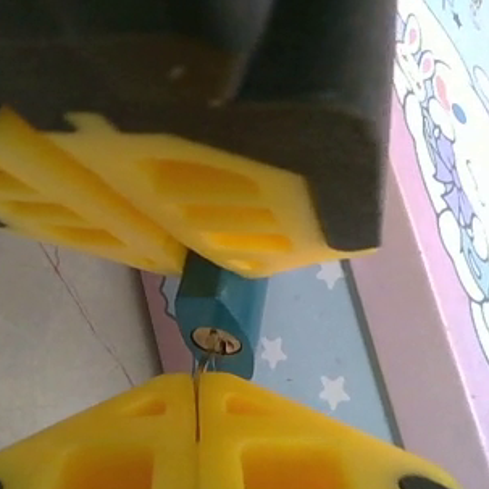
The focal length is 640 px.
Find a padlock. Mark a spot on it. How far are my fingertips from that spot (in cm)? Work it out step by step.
Where the fingertips would meet: at (197, 409), depth ≈ 9.3 cm
Padlock: at (220, 300), depth ≈ 9.2 cm
Forward = object depth - fingertip depth = 9.2 - 9.3 = -0.1 cm
Right of the fingertips ≈ 0.3 cm
Down from the fingertips ≈ -1.6 cm
Total distance = √(forward² + right² + down²) = √((-0.1)² + 0.3² + (-1.6)²) = 1.6 cm
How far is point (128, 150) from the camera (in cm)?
4.7
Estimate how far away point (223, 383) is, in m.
0.086
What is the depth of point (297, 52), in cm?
3.4
